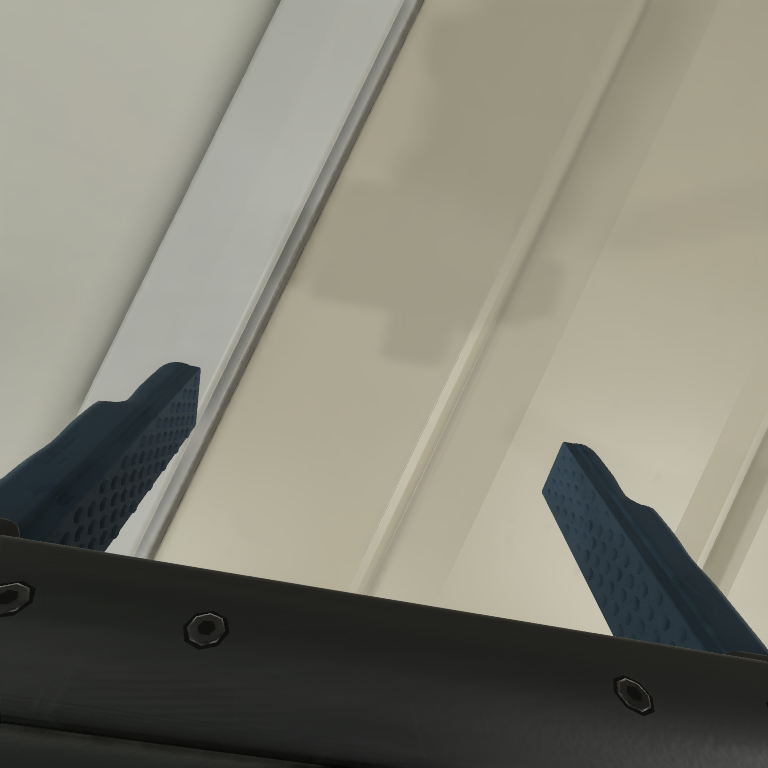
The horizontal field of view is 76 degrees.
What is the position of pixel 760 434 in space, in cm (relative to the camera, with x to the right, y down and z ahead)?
(26.0, 3.5, 34.0)

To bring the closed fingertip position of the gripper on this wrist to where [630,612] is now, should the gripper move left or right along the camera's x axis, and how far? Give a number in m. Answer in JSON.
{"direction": "right", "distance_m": 0.054}

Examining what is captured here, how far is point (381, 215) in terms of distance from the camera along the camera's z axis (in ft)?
0.888

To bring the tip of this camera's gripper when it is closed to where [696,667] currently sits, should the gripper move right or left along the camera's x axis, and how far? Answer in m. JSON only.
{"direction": "right", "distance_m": 0.042}

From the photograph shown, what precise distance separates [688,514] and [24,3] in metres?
0.465

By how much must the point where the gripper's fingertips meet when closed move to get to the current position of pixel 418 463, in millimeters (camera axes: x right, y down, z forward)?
(21, 31, 136)

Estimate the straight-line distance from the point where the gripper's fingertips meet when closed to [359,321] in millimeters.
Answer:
131

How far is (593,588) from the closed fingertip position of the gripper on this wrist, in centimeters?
7.0

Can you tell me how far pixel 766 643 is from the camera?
1.111ft

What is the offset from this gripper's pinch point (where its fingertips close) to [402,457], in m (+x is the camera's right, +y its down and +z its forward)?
(0.011, 0.027, 0.130)

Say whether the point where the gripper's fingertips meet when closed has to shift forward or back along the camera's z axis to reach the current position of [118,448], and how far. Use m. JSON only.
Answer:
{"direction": "back", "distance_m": 0.052}

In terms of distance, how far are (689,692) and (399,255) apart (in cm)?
24.1

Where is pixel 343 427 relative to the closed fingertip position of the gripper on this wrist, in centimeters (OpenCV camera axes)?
(-2.2, 0.9, 12.3)

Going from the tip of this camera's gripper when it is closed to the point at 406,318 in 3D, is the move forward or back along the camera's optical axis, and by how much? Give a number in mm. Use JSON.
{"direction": "forward", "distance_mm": 125}

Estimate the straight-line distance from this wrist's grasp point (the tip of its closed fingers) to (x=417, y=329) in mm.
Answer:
136

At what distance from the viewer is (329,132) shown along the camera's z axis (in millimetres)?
251

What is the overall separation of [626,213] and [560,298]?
67 millimetres

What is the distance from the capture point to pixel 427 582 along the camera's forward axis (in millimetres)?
296

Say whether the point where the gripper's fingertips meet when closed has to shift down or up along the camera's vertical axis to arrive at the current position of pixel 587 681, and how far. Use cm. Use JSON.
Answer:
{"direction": "down", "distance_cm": 2.1}

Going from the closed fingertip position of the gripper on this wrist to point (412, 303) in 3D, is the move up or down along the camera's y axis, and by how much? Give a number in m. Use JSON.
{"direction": "up", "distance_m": 0.060}
